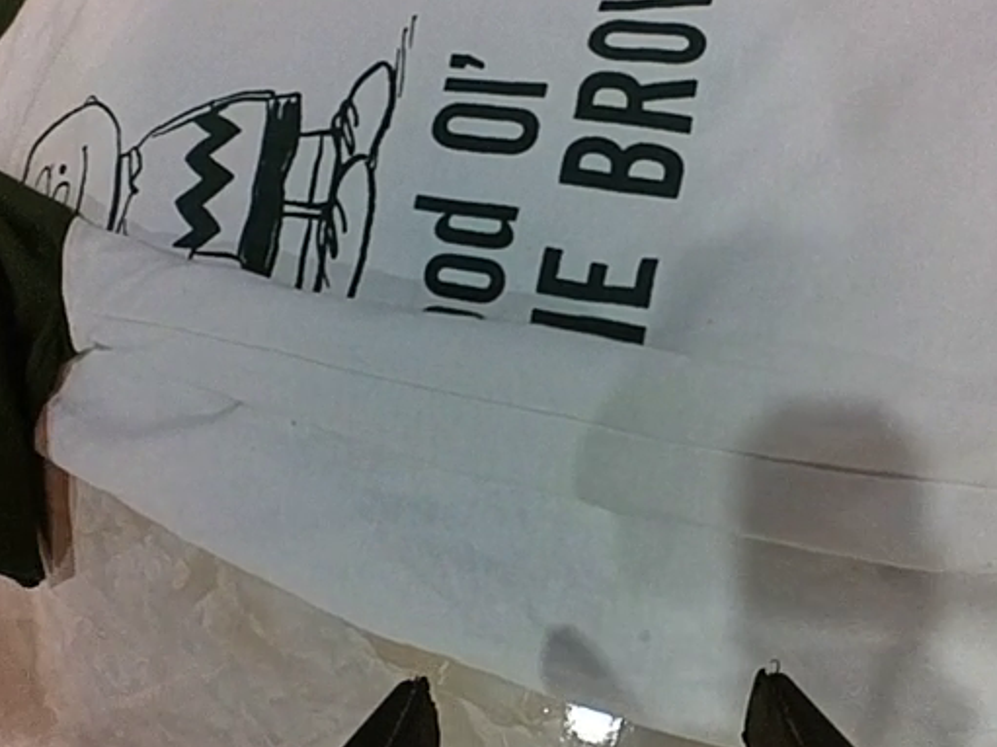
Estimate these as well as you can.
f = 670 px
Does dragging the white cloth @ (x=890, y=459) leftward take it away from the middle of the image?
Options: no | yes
no
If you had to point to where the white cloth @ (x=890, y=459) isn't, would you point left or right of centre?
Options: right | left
left
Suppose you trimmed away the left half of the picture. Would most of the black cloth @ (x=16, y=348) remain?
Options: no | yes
no
